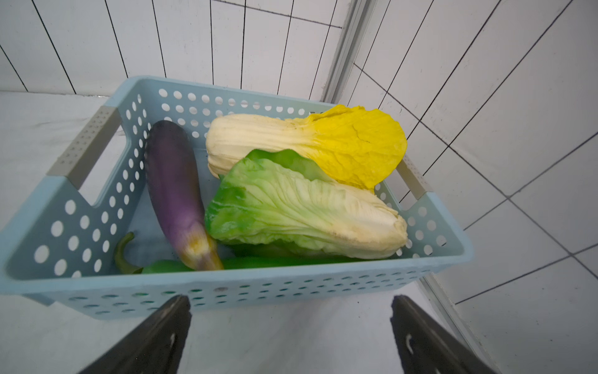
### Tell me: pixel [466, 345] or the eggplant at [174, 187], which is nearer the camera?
The eggplant at [174, 187].

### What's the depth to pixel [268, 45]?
Approximately 14.7 inches.

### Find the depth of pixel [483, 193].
Approximately 9.4 inches.

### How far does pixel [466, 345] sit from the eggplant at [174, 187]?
Approximately 12.2 inches.

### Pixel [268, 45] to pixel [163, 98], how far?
Approximately 8.8 inches.

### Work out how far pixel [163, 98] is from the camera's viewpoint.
Approximately 9.3 inches.

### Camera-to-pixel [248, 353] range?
Approximately 6.3 inches.

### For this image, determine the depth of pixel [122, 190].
Approximately 7.4 inches.

